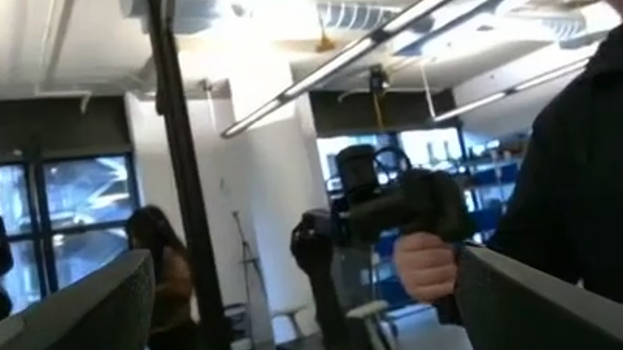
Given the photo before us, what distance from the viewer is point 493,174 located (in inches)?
229.19

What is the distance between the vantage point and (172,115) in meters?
0.86

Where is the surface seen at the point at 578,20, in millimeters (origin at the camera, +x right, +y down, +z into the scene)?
(2445, -1423, 4936)

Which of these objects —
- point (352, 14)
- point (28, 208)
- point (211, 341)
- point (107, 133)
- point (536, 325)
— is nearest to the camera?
point (536, 325)

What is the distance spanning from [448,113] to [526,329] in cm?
609.0

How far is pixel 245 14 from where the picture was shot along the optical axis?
145.83 inches

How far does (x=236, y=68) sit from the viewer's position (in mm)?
4614

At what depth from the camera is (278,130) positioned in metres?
4.85

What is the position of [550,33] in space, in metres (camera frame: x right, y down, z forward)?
(2.242, -1.341, 5.032)

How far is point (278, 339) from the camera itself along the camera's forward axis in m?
3.34

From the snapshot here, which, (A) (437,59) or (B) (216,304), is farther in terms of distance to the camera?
(A) (437,59)

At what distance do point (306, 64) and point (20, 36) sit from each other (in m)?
2.34

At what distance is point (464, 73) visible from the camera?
19.357ft

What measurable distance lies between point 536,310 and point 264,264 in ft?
15.00

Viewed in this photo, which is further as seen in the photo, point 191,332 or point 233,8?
point 233,8

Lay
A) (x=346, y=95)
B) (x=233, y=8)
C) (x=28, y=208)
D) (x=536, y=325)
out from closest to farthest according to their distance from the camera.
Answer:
(x=536, y=325) < (x=233, y=8) < (x=28, y=208) < (x=346, y=95)

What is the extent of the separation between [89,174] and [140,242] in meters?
2.63

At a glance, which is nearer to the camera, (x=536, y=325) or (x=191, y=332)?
(x=536, y=325)

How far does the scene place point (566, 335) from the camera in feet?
0.25

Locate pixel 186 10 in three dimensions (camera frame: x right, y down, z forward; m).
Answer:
(-0.846, -1.112, 3.320)

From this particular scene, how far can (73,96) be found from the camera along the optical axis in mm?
4787

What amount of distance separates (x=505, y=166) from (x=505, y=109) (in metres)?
0.65

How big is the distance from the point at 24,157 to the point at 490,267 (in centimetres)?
515.0
